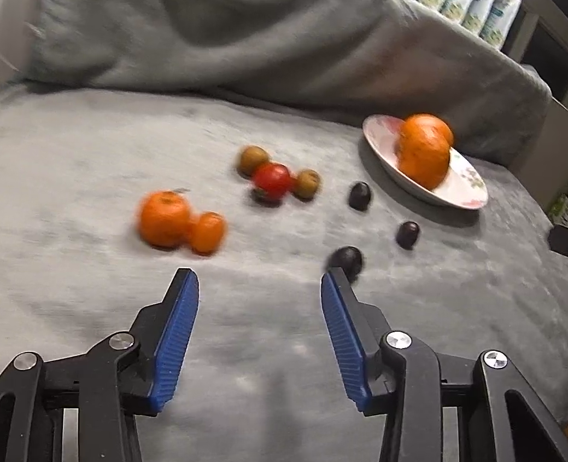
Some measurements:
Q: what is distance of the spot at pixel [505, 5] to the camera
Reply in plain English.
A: Around 48.2 centimetres.
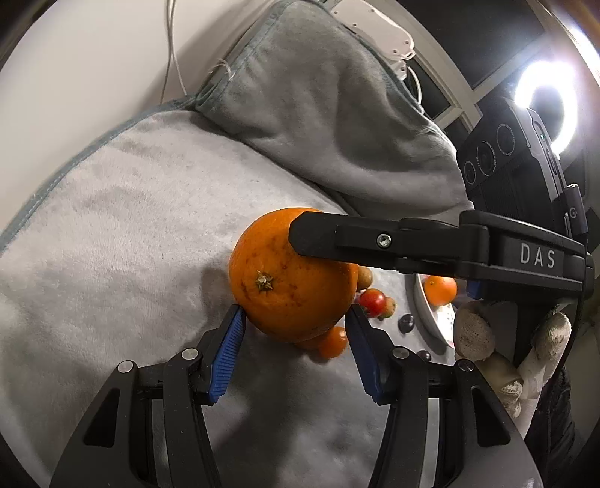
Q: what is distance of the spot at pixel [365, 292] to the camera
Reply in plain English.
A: Around 23.1 centimetres.
